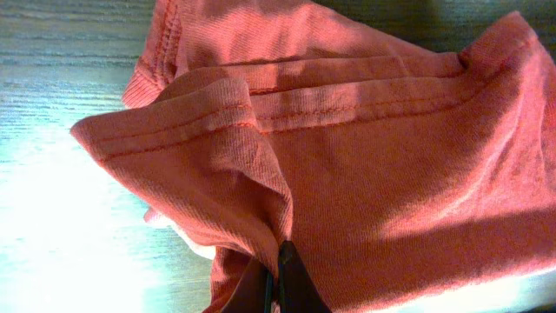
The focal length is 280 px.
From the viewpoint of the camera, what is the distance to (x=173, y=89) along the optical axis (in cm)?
12.1

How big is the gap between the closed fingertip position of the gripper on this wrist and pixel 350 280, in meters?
0.048

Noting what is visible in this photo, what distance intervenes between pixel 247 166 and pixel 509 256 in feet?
0.472

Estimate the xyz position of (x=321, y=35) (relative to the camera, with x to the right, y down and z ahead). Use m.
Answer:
(0.020, -0.059, 0.137)

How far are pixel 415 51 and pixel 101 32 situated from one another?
0.507ft

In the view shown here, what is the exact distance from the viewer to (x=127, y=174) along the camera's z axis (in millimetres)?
96

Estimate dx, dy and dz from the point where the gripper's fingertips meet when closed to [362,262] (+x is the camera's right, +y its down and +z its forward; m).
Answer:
(0.039, 0.014, 0.032)

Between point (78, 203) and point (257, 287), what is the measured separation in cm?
16.5

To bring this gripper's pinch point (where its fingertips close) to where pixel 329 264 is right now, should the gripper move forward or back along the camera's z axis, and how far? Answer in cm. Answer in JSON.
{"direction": "forward", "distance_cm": 2.9}

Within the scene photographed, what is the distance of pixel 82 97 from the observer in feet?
0.459

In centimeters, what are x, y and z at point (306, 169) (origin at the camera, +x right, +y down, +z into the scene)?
(1.3, 0.6, 13.5)

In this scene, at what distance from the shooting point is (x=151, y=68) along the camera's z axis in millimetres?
131

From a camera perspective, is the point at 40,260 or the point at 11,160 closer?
the point at 11,160

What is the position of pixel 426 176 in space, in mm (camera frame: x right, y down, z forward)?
(73, 9, 138)

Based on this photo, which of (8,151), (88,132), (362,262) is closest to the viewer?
(88,132)

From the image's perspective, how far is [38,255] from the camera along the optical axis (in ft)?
0.648

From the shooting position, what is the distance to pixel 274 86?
0.452ft

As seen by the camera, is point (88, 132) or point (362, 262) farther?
point (362, 262)

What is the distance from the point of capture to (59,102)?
0.457 ft

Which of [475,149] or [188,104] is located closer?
[188,104]

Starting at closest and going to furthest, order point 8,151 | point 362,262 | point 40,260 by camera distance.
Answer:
point 362,262 → point 8,151 → point 40,260

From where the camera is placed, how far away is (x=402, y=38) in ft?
0.484

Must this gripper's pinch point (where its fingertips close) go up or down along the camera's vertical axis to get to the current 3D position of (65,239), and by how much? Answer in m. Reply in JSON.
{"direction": "down", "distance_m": 0.023}

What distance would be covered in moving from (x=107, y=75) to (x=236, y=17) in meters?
0.069

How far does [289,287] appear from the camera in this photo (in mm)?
64

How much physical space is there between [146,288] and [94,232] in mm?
75

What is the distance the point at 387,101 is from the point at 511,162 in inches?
3.11
